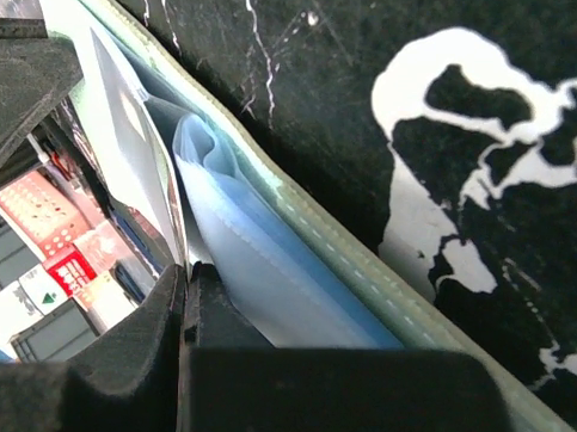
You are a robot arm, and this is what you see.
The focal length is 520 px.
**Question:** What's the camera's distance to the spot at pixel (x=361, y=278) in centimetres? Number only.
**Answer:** 8.0

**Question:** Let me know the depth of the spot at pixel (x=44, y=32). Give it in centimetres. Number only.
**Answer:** 14.4

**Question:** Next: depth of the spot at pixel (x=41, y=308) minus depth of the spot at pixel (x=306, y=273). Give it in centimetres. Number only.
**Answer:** 57.8

